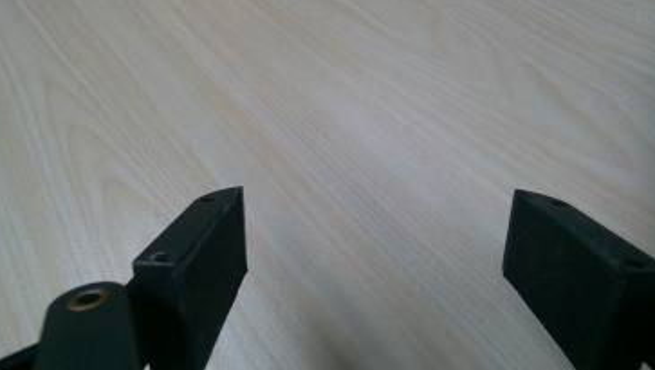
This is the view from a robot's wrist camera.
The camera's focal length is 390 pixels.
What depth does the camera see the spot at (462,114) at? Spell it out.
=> eighteen centimetres
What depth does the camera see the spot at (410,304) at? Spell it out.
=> thirteen centimetres
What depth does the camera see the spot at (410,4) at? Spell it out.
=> twenty-two centimetres
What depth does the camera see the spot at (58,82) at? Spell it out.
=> twenty-one centimetres
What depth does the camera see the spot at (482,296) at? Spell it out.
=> thirteen centimetres
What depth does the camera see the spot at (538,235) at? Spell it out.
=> nine centimetres
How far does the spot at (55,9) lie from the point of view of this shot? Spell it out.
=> twenty-four centimetres
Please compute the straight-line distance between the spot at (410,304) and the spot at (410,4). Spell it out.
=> seventeen centimetres
